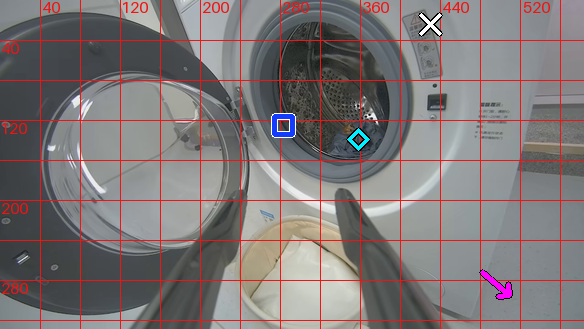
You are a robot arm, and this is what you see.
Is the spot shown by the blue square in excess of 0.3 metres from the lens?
yes
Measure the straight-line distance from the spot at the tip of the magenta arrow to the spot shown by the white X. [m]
about 0.618 metres
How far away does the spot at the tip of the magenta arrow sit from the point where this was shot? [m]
about 0.484 metres
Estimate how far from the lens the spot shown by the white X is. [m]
about 0.266 metres
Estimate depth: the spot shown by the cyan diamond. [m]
about 0.536 metres
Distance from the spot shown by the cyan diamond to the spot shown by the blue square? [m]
about 0.190 metres
